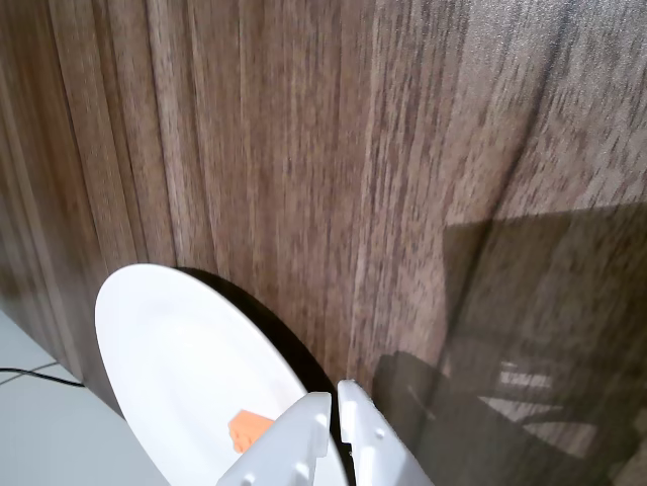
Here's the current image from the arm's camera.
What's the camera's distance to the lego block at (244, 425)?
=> ~17.2 centimeters
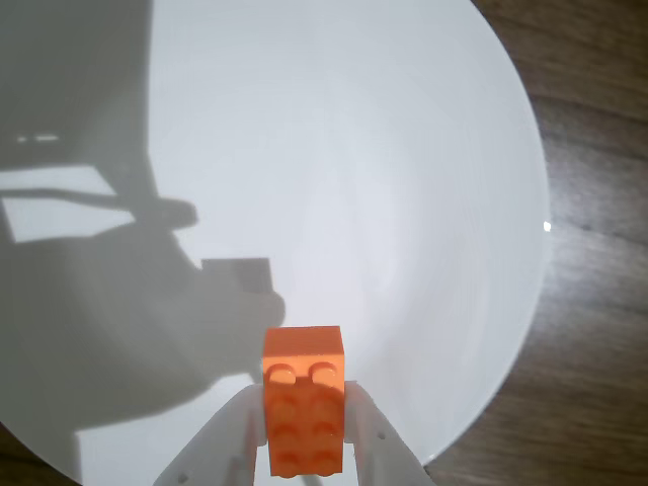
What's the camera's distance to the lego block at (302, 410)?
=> ~8.4 centimeters
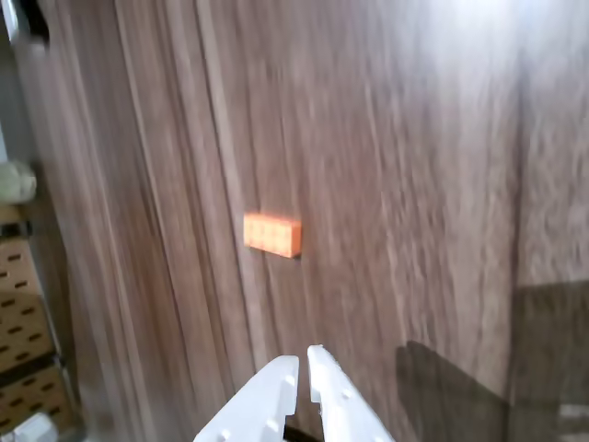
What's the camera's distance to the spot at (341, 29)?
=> ~12.9 centimeters
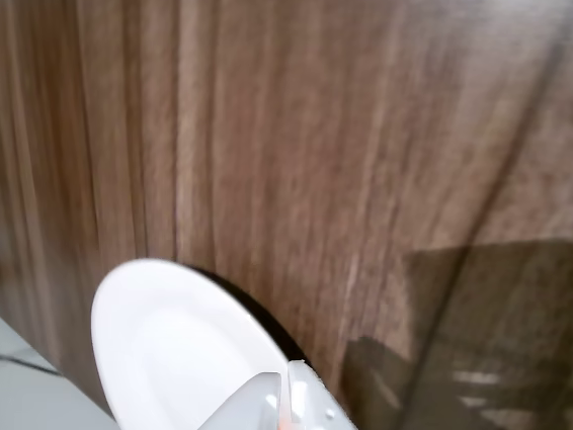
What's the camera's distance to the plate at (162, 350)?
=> ~20.1 centimeters
